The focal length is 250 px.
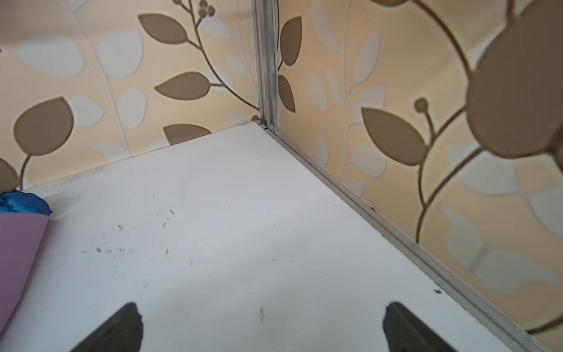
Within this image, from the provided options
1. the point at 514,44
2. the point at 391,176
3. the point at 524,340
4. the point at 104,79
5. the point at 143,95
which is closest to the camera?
the point at 514,44

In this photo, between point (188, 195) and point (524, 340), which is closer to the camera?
point (524, 340)

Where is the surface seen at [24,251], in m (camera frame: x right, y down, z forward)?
(-0.295, 0.081, 0.261)

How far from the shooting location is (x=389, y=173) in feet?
1.223

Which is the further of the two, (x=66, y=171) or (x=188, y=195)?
(x=66, y=171)

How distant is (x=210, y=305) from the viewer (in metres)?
0.247

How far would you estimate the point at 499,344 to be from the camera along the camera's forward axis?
221 millimetres

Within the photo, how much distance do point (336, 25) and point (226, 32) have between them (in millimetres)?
234

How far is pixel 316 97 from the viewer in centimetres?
46.6

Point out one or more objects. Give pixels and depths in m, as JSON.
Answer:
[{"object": "dark blue bloom", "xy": [16, 203], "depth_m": 0.296}]

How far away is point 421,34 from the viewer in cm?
27.8

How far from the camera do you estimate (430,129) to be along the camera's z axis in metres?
0.303

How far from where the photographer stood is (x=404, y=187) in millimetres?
359

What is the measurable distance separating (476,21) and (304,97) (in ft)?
0.960

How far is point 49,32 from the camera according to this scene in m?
0.359

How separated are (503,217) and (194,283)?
1.067ft

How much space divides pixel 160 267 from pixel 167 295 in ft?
0.123

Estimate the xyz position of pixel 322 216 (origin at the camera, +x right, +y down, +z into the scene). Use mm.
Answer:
(53, 51, 338)
